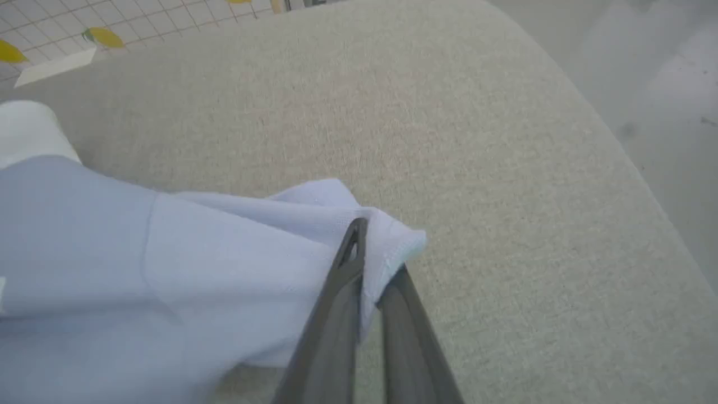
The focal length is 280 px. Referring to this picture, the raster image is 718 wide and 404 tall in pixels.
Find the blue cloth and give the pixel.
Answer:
(387,235)

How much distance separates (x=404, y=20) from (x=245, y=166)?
20.8 centimetres

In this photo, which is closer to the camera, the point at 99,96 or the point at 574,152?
the point at 574,152

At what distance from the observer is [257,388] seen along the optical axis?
127 mm

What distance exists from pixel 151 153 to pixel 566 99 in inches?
12.44

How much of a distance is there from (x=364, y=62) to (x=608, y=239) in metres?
0.212

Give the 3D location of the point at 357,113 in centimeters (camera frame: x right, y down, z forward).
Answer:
(-0.2, -6.4, 20.4)

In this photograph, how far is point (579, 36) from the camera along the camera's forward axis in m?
0.765

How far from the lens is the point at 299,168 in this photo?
0.599 feet

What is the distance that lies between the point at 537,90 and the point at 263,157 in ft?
0.708

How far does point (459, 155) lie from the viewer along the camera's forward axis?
7.32 inches

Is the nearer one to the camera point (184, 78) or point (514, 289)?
point (514, 289)

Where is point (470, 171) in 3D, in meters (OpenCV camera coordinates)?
(0.071, -0.019, 0.180)

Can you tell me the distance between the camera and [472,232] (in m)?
0.161

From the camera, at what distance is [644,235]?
0.521ft

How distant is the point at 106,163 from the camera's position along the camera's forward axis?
0.194m

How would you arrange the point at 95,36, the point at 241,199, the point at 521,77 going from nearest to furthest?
the point at 241,199, the point at 521,77, the point at 95,36

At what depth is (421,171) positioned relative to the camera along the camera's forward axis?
18.0 centimetres
